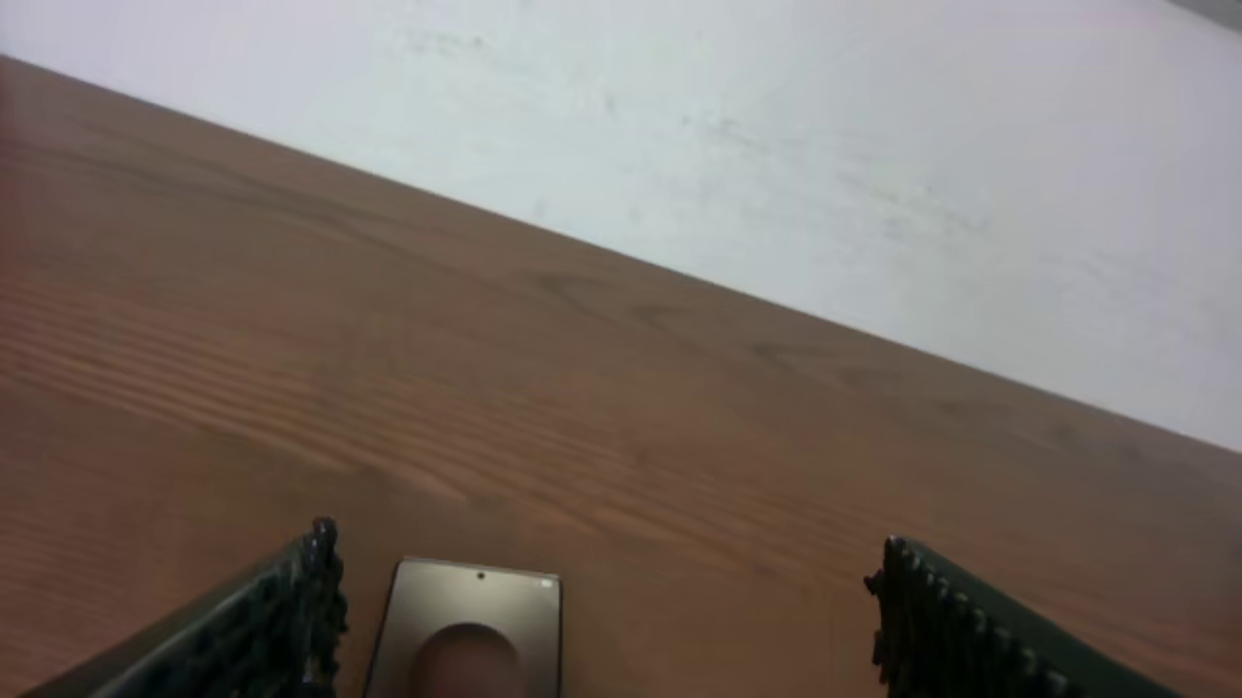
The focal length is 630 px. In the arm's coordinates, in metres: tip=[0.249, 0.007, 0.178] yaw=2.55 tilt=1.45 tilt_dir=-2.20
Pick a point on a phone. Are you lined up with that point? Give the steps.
Phone: at (468, 642)
Where the gripper would land if lowered vertically: below the image
Error right in the image ≈ -0.008 m
Error up in the image ≈ 0.090 m
Image right, in the arm's axes = (cos(yaw), sin(yaw)) = (cos(2.55), sin(2.55)) = (-0.830, 0.558)
Image up, in the arm's axes = (-sin(yaw), cos(yaw)) = (-0.558, -0.830)
Move = error right × image right + error up × image up = -0.008 × (-0.830, 0.558) + 0.090 × (-0.558, -0.830) = (-0.044, -0.079) m
Goal = tip + move = (0.249, 0.007) + (-0.044, -0.079) = (0.205, -0.072) m
Length of the move = √((-0.044)² + (-0.079)²) = 0.090 m
Lined up (within 0.02 m)? 0.090 ≥ 0.02, so no
